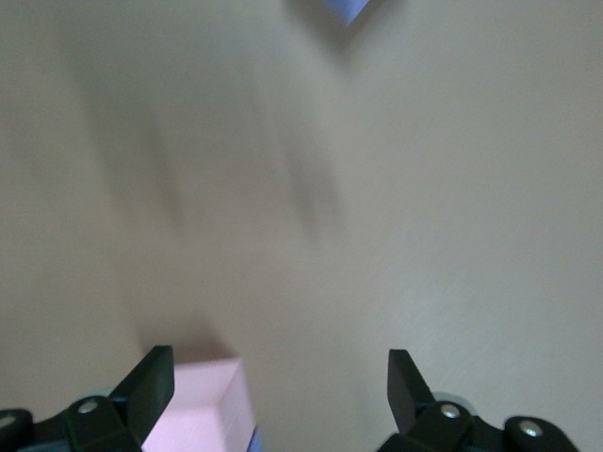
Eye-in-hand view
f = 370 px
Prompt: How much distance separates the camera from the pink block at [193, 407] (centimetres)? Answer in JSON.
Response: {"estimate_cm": 22.9}

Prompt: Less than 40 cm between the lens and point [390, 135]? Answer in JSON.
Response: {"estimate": true}

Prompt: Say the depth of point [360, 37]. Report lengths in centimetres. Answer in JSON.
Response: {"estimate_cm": 24.6}

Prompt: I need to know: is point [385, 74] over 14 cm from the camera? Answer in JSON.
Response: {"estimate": true}

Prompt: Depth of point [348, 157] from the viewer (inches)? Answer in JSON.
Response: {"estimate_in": 10.2}

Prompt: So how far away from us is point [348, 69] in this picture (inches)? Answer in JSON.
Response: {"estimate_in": 9.8}

